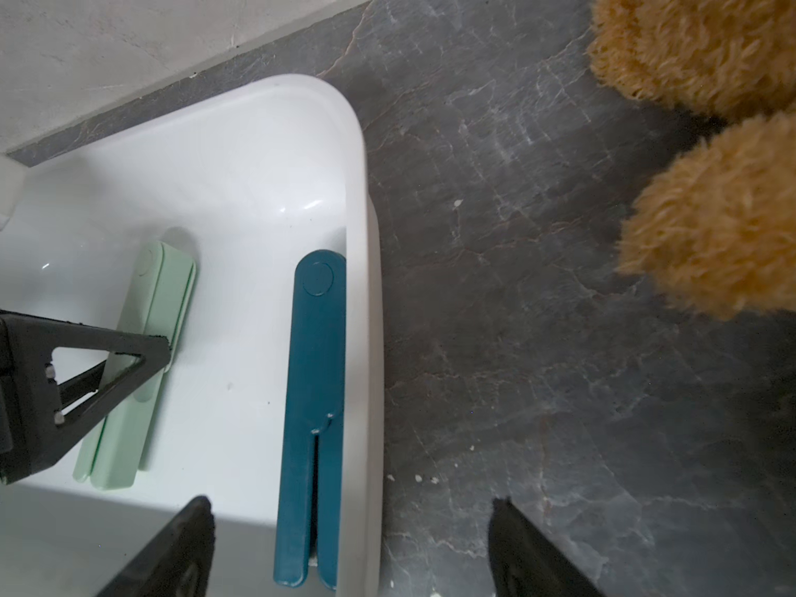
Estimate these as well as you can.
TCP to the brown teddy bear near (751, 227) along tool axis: 0.021 meters
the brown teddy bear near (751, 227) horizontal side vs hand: right
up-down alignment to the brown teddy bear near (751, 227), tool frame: 0.068 meters up
